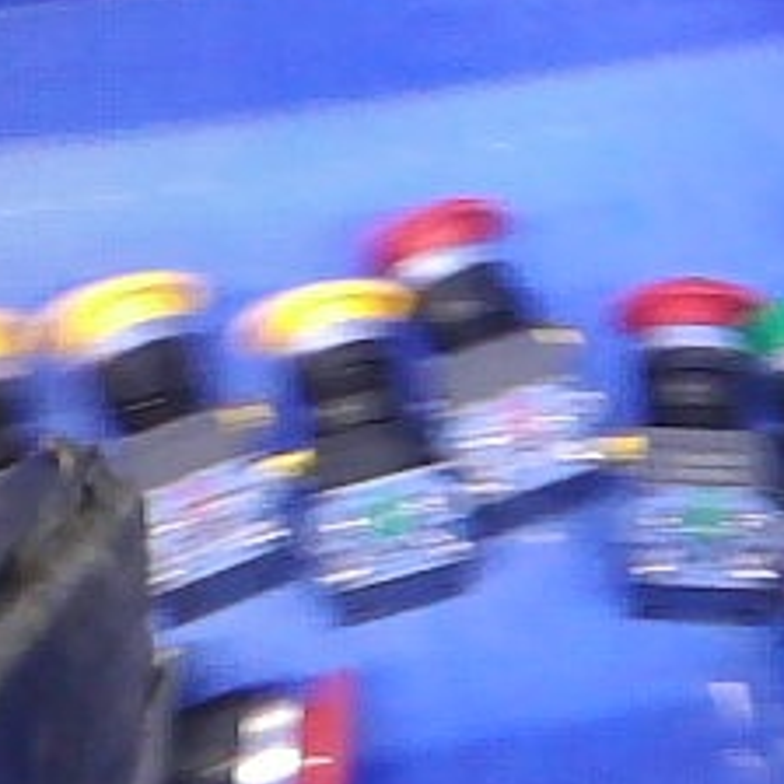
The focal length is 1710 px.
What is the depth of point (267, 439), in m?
0.417
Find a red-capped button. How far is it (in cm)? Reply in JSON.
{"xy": [442, 225], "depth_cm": 42.5}
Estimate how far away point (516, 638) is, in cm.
40.3
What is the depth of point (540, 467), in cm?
39.7
